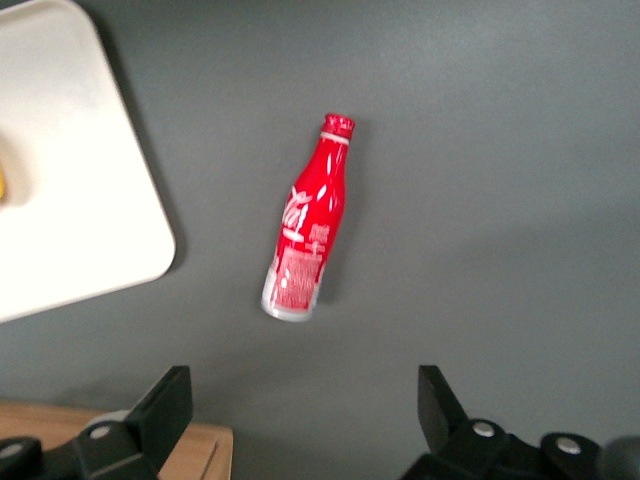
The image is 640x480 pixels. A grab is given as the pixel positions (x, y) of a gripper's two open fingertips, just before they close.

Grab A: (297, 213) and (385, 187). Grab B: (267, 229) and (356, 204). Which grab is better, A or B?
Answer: B

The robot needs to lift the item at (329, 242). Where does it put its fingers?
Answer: [[274, 206], [349, 228]]

